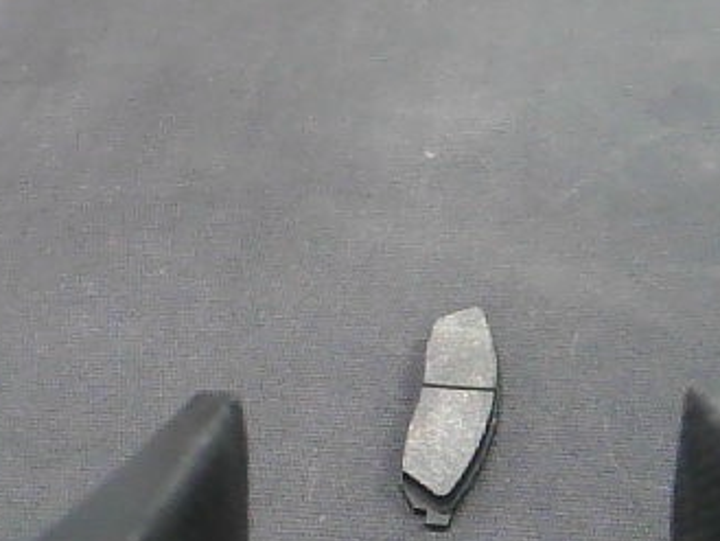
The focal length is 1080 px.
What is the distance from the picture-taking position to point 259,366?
1.678ft

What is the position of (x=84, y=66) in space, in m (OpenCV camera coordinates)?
(-0.174, -0.130, 0.703)

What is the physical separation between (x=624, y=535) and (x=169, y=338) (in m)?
0.23

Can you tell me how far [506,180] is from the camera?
589 millimetres

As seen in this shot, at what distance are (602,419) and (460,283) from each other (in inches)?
4.12

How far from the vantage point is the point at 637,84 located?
0.64 metres

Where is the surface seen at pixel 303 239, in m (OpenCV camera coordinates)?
(-0.030, -0.016, 0.570)

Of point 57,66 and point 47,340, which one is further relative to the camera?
point 57,66

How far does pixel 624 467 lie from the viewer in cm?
45.2

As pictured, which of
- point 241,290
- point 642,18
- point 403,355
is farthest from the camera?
point 642,18

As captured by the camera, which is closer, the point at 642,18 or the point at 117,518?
the point at 117,518

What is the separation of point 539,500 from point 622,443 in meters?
0.05

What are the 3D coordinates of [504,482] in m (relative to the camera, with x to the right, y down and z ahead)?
(0.060, 0.088, 0.453)

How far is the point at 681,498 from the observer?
11.7cm

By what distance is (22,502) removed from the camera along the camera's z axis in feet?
1.55

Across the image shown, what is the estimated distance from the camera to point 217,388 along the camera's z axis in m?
0.50

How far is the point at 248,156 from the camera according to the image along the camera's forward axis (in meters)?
0.62

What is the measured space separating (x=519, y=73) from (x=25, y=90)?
0.31 m

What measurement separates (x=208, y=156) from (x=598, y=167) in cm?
22.1

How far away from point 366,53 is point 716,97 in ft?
0.73

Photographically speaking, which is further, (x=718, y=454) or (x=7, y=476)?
(x=7, y=476)

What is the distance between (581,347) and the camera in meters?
0.50

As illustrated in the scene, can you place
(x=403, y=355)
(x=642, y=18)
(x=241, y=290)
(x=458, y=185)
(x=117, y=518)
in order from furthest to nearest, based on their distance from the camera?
(x=642, y=18) → (x=458, y=185) → (x=241, y=290) → (x=403, y=355) → (x=117, y=518)
